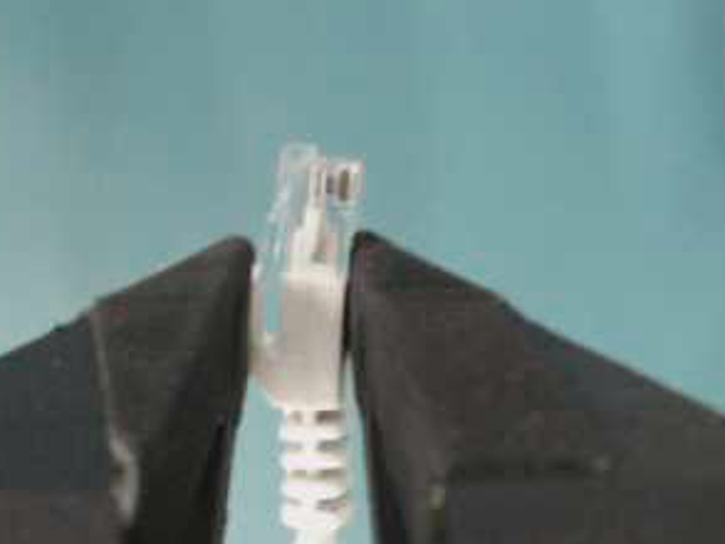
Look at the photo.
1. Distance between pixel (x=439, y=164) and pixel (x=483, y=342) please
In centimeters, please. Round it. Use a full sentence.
Going straight from pixel (x=439, y=164) to pixel (x=483, y=342) covers 14 centimeters.
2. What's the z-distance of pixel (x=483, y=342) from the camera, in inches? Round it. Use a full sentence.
The z-distance from the camera to pixel (x=483, y=342) is 4 inches.
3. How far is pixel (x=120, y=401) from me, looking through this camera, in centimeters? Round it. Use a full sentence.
Pixel (x=120, y=401) has a depth from the camera of 10 centimeters.
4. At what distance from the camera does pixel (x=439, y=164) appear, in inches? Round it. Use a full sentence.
In this image, the depth of pixel (x=439, y=164) is roughly 10 inches.
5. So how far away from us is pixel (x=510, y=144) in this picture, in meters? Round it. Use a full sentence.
The range from the camera to pixel (x=510, y=144) is 0.24 meters.
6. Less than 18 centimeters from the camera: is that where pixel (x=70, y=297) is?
No.
